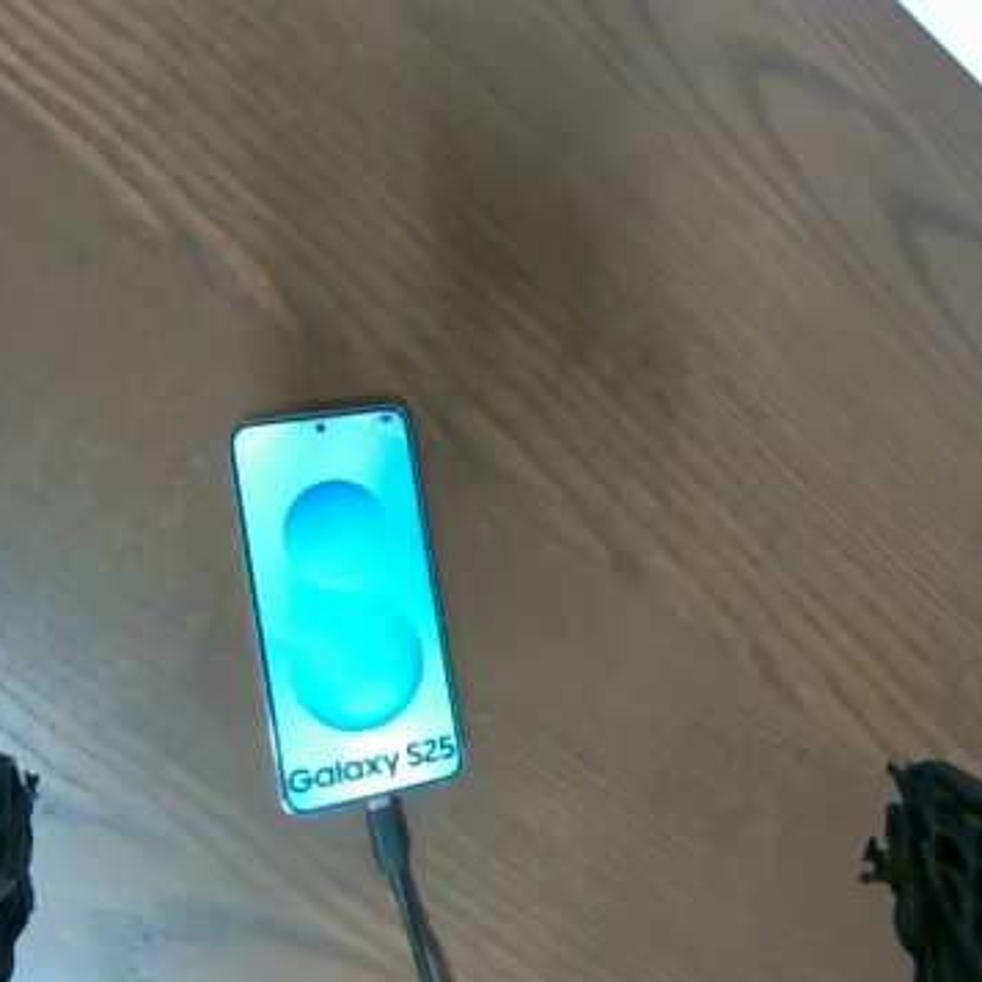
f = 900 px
How much more forward travel do the fingers need to be level with the phone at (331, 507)?
23.1 centimetres.
Side of the phone with respect to the end effector: left or right?
Left.
